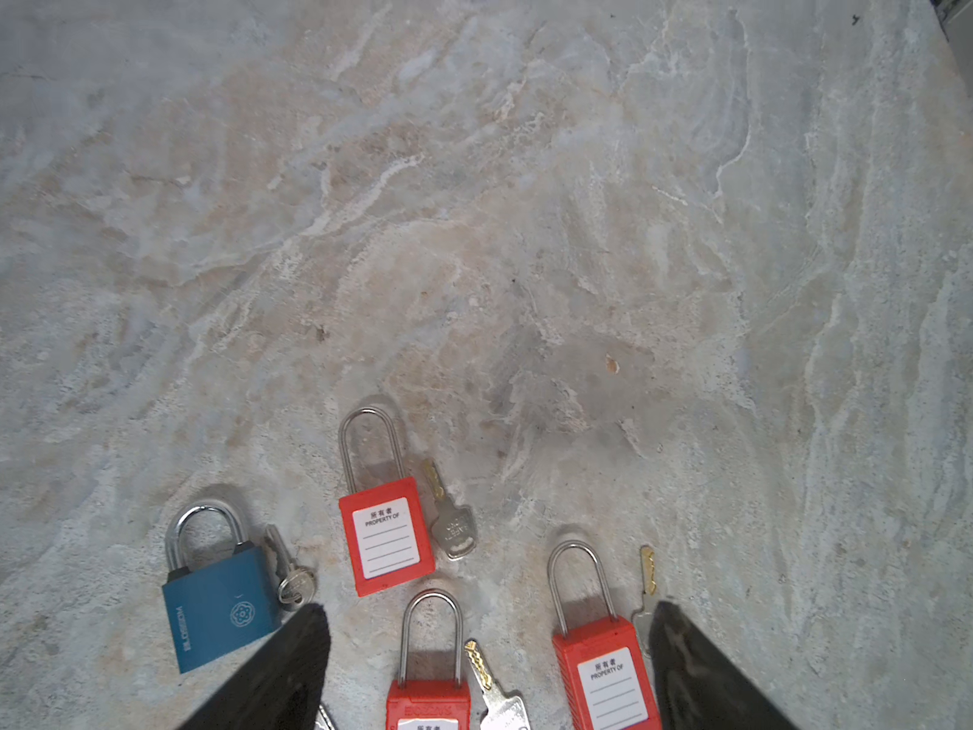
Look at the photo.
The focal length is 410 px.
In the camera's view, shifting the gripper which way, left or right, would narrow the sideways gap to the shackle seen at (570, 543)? Right.
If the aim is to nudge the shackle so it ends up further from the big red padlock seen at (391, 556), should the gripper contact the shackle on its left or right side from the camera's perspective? Left.
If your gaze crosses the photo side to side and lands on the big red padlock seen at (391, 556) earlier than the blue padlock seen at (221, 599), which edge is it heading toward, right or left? Left.
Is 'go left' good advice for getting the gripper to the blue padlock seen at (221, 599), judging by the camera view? Yes.
